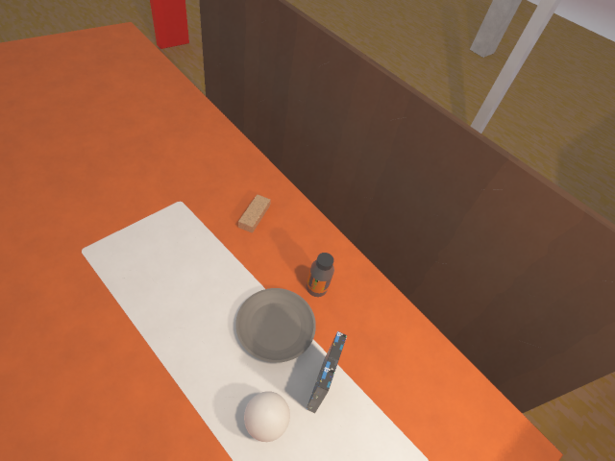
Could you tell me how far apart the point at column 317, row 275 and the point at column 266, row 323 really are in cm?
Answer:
12cm
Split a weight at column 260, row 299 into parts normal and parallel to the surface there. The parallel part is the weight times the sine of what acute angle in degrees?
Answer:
27°
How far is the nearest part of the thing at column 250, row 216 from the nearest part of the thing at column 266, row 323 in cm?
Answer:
14cm
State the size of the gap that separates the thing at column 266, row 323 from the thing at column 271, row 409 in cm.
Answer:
5cm
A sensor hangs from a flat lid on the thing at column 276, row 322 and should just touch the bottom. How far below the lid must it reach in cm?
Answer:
1cm
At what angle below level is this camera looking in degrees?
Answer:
50°
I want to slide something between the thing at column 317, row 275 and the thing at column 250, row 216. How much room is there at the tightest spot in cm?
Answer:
16cm
